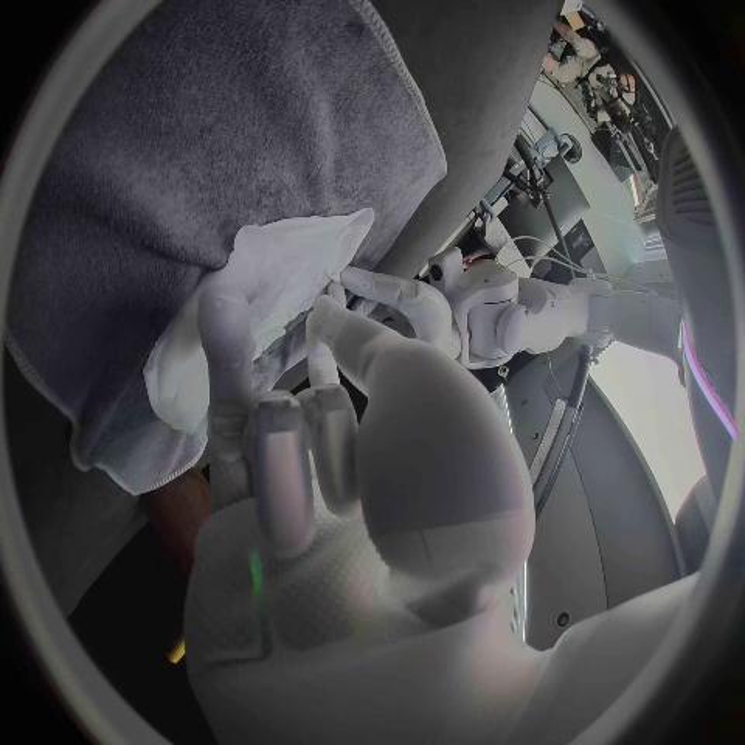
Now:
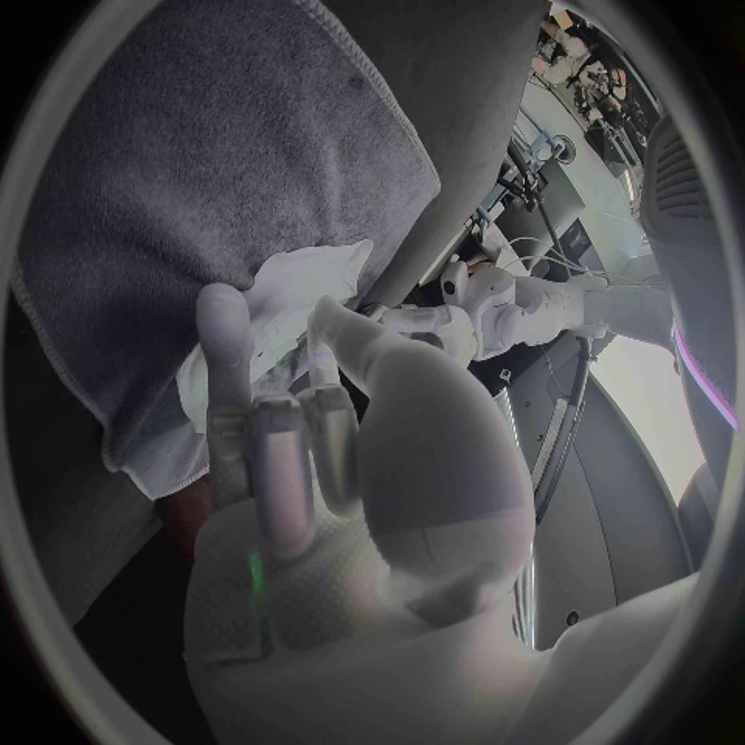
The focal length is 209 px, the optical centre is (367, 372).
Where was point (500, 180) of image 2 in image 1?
[506, 173]
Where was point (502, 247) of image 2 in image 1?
[504, 243]
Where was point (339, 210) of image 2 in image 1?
[333, 179]
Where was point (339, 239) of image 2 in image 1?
[333, 214]
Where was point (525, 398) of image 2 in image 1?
[522, 395]
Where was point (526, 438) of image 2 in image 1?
[523, 437]
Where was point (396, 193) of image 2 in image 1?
[399, 168]
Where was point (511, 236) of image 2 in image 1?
[514, 233]
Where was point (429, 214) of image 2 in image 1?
[433, 200]
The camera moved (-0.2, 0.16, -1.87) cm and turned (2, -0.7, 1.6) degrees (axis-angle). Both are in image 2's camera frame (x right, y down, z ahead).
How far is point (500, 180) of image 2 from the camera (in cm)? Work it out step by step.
In image 1: (506, 173)
Lens distortion: too large to triangulate
Depth ≈ 55.4 cm
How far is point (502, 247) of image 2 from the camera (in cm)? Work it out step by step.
In image 1: (504, 243)
Lens distortion: too large to triangulate
Depth ≈ 110.6 cm
